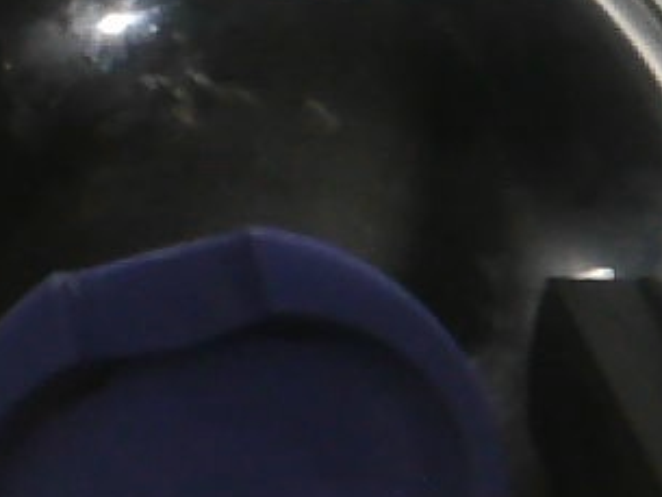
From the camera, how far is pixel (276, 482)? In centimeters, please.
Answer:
11.9 cm
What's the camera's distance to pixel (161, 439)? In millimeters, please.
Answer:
117 mm
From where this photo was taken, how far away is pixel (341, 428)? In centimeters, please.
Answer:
11.8 cm
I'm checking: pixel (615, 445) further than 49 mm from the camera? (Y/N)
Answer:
Y
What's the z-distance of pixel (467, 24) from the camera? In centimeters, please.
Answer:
15.7 cm
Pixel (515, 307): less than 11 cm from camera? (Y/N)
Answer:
N
